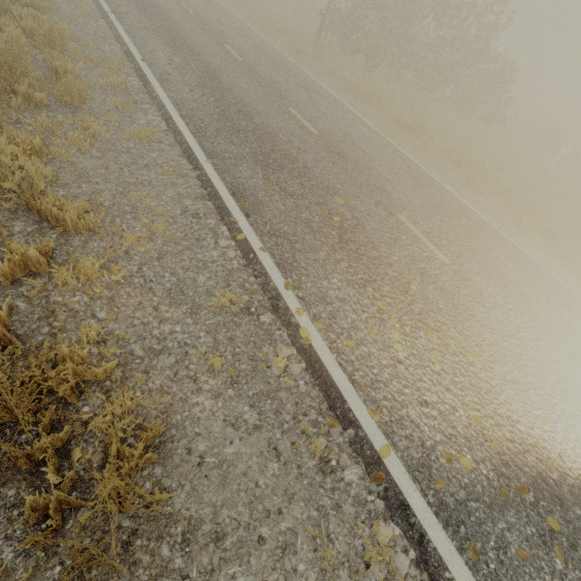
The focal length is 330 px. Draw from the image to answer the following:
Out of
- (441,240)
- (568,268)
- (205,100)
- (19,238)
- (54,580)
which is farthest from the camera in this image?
(568,268)

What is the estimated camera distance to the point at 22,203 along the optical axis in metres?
4.13

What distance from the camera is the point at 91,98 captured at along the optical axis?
666cm

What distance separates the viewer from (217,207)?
5456mm

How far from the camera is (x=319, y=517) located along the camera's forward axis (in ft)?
9.57

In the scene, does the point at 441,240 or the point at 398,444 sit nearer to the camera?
the point at 398,444

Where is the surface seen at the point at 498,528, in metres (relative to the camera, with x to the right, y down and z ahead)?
(2.02, 2.31, 3.20)

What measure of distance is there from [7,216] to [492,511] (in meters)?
6.34

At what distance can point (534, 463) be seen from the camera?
3824 millimetres

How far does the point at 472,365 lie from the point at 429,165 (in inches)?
349

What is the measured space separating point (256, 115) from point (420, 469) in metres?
8.28

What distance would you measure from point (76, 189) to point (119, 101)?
313 centimetres

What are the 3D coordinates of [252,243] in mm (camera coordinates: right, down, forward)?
(-582, -713, 4993)

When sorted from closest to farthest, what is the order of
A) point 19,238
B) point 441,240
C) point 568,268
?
point 19,238 < point 441,240 < point 568,268

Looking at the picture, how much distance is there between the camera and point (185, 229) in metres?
4.92

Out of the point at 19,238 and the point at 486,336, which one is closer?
the point at 19,238

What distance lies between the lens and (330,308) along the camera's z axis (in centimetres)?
455

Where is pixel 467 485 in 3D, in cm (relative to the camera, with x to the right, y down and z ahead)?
(182, 201, 340)

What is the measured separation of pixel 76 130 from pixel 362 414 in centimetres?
647

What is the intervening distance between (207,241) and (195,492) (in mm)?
3267

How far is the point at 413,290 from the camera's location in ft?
17.6

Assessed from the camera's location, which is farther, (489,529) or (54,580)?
(489,529)

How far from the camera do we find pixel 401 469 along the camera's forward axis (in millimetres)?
3322
